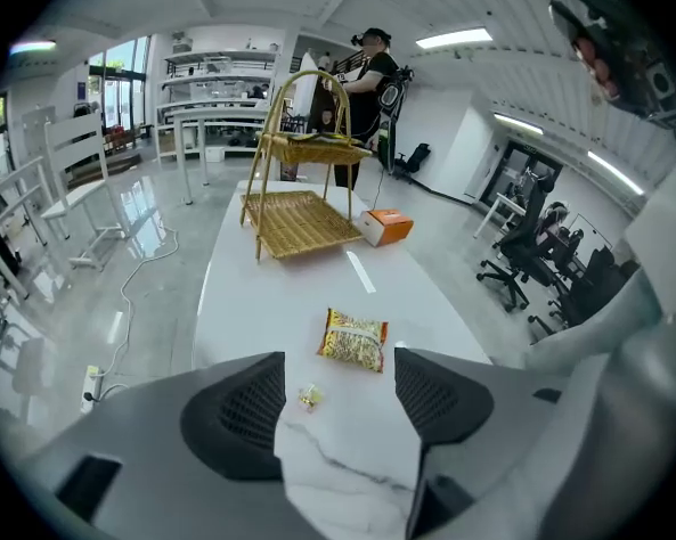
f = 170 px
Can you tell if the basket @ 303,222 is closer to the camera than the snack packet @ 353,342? no
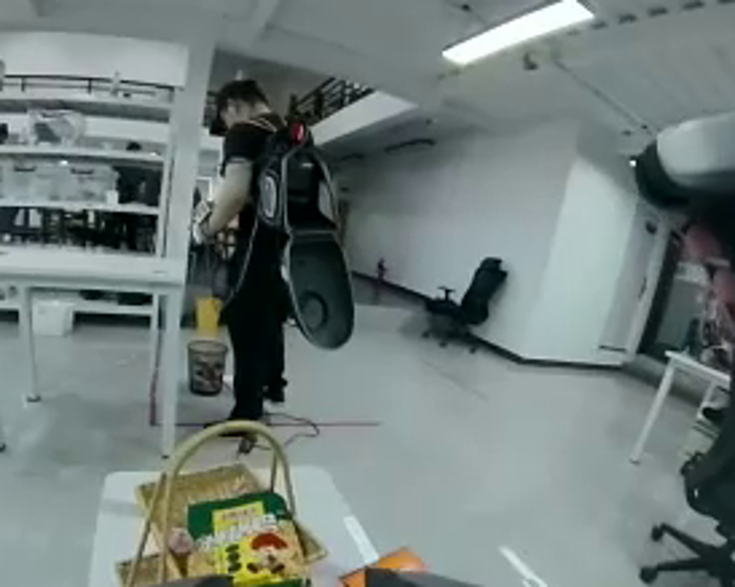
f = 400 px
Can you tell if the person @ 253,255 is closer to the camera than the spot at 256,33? yes
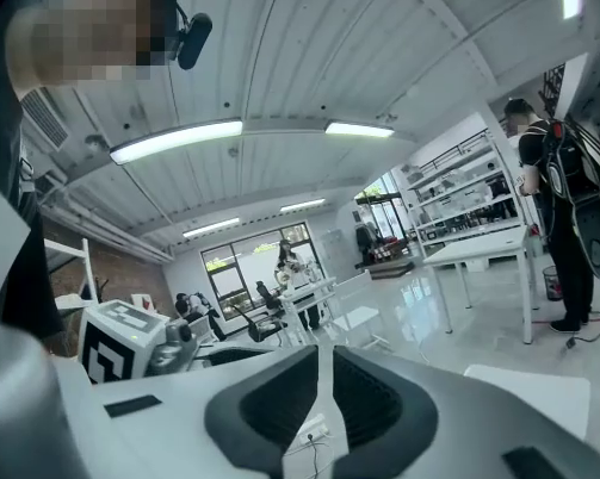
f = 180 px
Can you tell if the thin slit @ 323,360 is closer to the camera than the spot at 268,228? yes
